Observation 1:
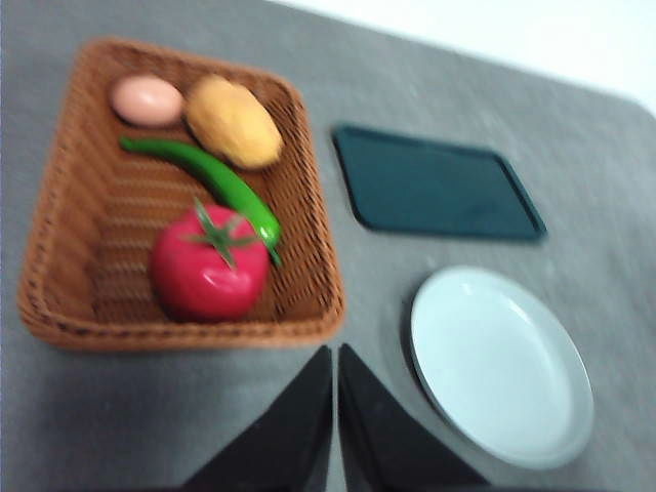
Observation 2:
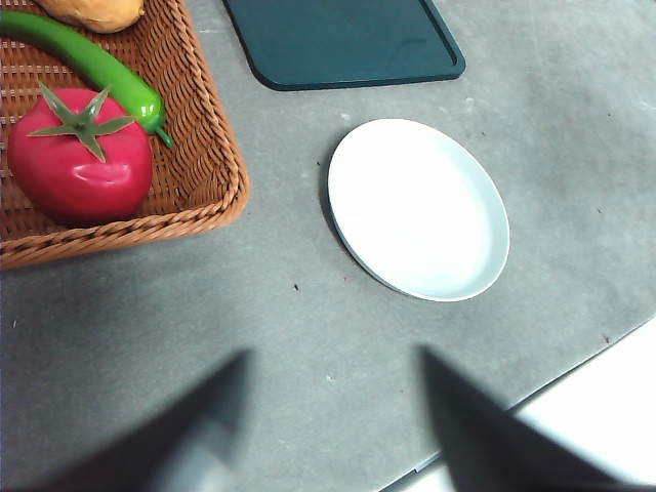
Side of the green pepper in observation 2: left.
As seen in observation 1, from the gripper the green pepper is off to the left.
